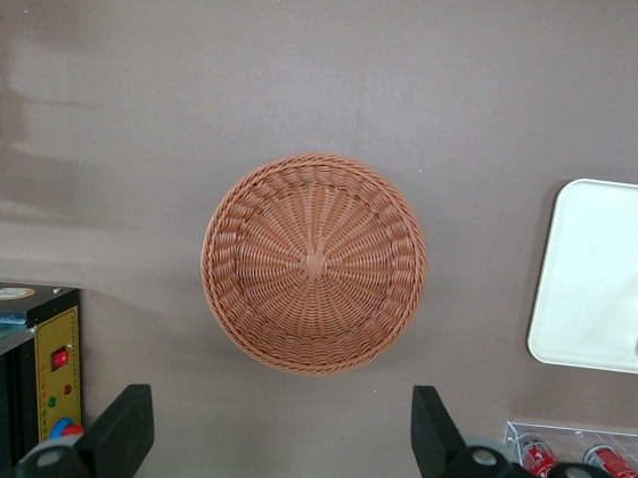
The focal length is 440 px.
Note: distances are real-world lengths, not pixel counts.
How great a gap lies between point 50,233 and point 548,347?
2.398 ft

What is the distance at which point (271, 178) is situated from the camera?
22.38 inches

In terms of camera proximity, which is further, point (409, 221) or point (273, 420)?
point (273, 420)

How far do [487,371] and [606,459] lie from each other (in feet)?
0.686

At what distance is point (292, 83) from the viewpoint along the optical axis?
23.30 inches

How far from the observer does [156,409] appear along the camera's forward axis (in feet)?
2.161

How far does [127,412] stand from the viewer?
127 mm

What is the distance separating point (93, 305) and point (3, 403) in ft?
0.538

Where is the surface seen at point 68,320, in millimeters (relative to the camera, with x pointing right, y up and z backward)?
(-345, -113, -604)

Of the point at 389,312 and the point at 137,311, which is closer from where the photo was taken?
the point at 389,312

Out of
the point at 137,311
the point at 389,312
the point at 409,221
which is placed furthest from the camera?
the point at 137,311

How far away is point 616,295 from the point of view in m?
0.616

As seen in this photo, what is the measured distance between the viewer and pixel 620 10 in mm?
571

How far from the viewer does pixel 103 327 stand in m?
0.644

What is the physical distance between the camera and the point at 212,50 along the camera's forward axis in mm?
589

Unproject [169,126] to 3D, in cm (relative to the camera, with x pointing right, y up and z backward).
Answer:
(-20.4, 15.2, -60.3)

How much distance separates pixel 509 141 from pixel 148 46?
49.9 centimetres

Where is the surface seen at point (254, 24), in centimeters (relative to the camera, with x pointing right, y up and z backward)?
(-8.4, 28.1, -58.4)

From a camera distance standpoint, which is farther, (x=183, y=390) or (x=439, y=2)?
(x=183, y=390)

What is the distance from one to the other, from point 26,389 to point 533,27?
782 mm

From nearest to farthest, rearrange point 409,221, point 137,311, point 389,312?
point 409,221
point 389,312
point 137,311

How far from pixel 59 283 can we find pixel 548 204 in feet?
2.299

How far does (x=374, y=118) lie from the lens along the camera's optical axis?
23.44 inches
